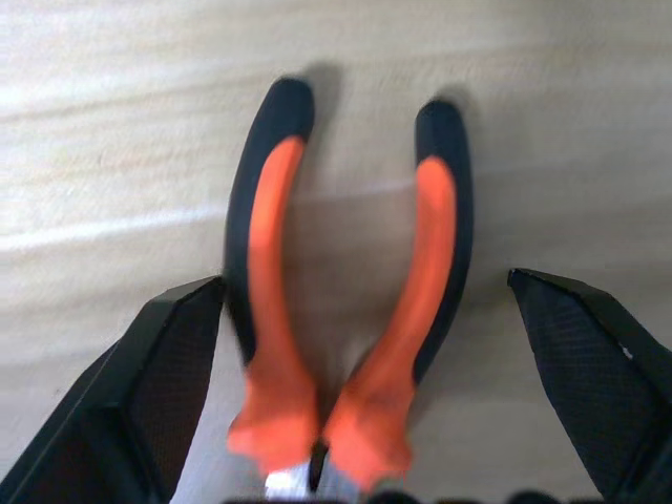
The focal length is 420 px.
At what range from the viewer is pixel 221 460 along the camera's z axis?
0.322ft

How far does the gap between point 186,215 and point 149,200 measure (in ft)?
0.034

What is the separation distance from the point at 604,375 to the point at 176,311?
76mm

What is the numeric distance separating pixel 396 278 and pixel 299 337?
0.094 feet

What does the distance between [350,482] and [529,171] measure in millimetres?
87

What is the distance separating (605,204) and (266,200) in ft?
0.287

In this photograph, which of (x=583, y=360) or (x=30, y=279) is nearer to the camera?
(x=583, y=360)

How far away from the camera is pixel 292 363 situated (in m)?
0.089

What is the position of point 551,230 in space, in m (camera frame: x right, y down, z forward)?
(0.057, -0.006, 0.106)

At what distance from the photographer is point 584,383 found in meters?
0.075

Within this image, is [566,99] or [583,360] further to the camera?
[566,99]

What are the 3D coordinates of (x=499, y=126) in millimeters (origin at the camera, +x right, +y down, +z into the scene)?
(44, -33, 107)

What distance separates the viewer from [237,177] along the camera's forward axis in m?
0.097

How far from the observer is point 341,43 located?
0.354ft

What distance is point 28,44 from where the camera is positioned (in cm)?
10.8

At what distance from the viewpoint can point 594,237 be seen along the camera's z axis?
0.106m

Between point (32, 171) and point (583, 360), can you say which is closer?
point (583, 360)

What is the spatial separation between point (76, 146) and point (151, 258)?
36mm

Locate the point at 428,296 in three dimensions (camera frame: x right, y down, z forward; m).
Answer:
(0.022, 0.010, 0.092)

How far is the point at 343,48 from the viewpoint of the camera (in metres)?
0.108

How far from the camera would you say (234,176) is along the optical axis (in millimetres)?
106
